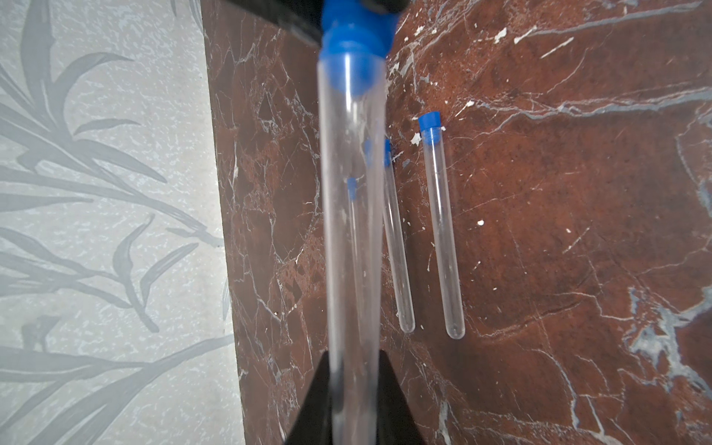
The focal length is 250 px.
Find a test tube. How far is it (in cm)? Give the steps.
Location: (431, 132)
Endpoints: (428, 113), (458, 338)
Apparent span = sqrt((458 - 428)**2 + (338 - 113)**2) = 227 px
Actual span ~ 16.2 cm
Distance from the camera = focal length * actual span / apparent span = 250 * 16.2 / 227 = 17.8 cm
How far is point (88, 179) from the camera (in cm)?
44.7
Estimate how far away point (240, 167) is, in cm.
46.8
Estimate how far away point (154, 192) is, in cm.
50.9
